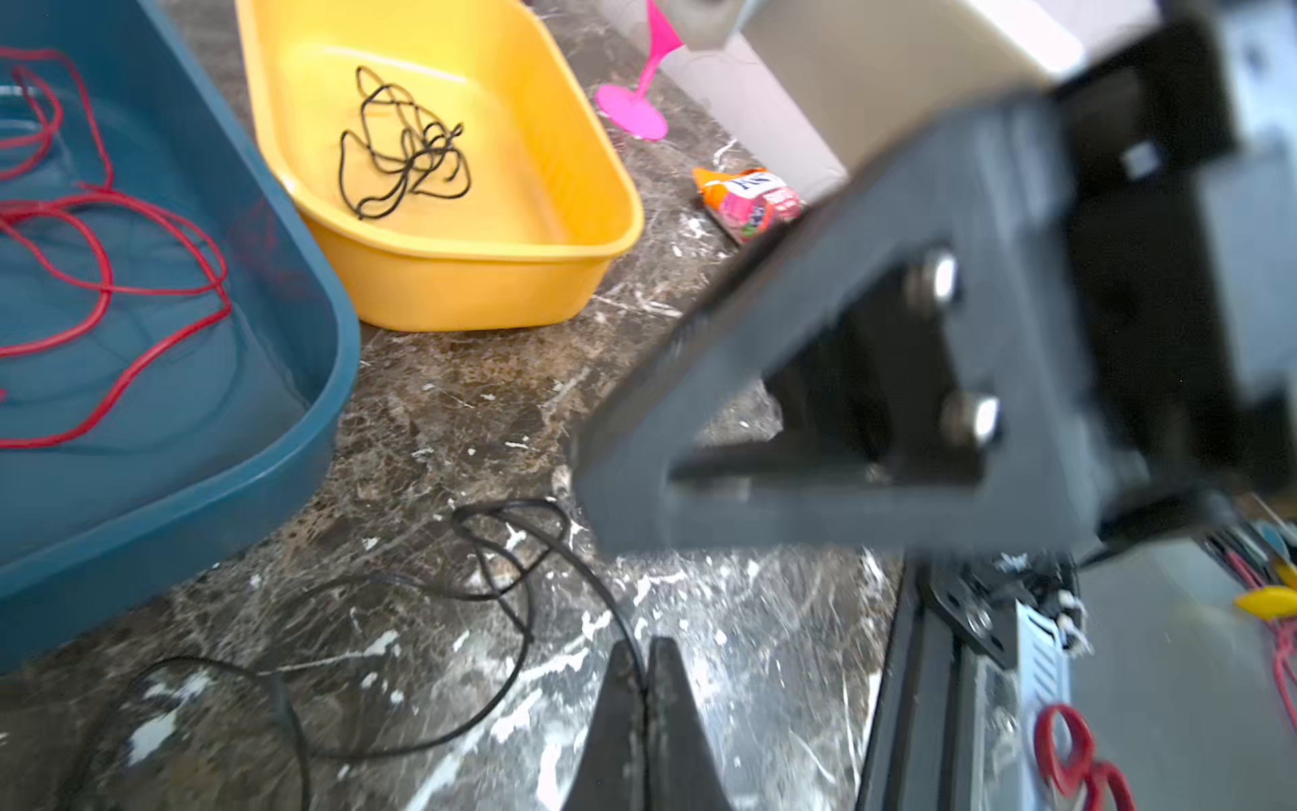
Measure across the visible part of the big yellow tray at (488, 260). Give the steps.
Physical size ≈ 16.1 cm
Edge pixels: (269, 165), (621, 165)
Apparent size = 621 - 269 = 352 px
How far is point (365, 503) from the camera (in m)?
0.18
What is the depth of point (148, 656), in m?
0.13
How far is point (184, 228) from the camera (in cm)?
19.3
